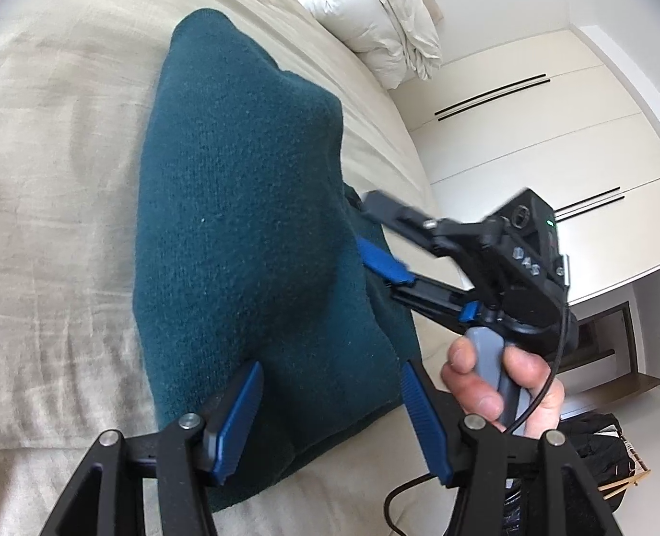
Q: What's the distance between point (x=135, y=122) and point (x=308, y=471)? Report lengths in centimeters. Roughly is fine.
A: 28
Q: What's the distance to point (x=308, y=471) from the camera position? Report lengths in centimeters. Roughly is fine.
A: 18
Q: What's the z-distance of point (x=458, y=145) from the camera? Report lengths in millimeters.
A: 1760
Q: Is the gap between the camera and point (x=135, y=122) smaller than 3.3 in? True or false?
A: false
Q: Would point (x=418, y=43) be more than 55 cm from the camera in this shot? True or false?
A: true
